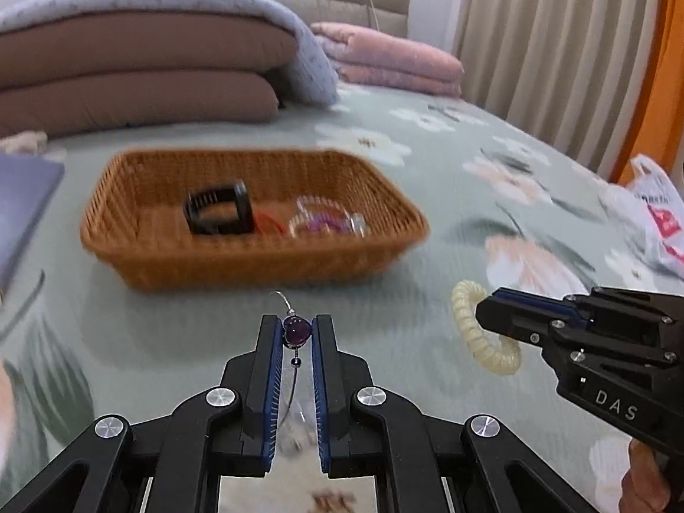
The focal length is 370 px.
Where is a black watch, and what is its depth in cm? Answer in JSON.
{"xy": [242, 225], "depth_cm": 30.0}
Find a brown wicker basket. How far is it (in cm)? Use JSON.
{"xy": [134, 228], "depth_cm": 32.9}
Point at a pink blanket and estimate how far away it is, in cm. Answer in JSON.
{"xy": [347, 43], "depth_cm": 122.6}
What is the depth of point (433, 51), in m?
1.361
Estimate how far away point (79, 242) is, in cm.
31.4
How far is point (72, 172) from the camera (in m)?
0.432
